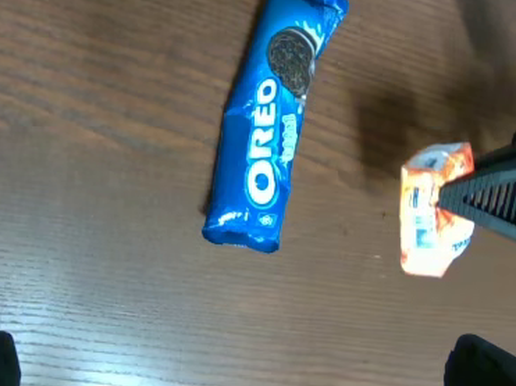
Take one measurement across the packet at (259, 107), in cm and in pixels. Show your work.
Real size ≈ 5.5 cm
Opposite edges: (229, 99), (303, 120)
Size in the image = √((303 − 229)² + (120 − 99)²) = 77 px
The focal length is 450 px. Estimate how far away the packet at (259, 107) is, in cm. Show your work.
Distance from the camera = focal length × real size ÷ size in the image = 450 × 5.5 ÷ 77 = 32.1 cm
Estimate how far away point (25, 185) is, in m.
0.297
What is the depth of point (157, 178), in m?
0.321
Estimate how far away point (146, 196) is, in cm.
32.0
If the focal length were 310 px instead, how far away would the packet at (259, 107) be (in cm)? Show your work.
Distance from the camera = focal length × real size ÷ size in the image = 310 × 5.5 ÷ 77 = 22.1 cm
